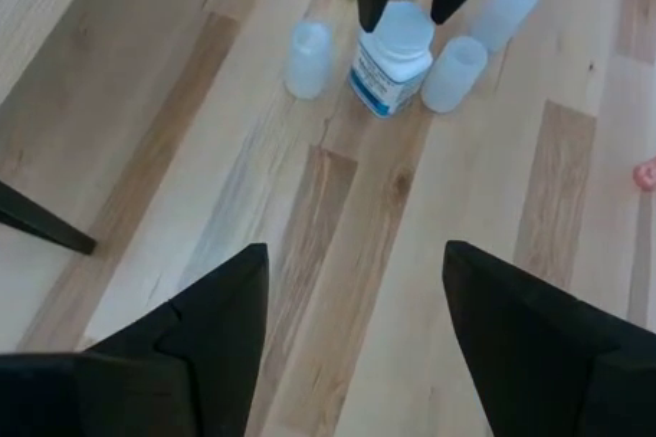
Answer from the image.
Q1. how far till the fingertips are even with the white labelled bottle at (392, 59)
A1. 22.9 cm.

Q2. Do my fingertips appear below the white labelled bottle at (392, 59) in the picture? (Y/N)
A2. Y.

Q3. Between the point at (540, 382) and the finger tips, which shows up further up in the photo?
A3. The finger tips.

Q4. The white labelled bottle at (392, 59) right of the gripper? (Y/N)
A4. Y.

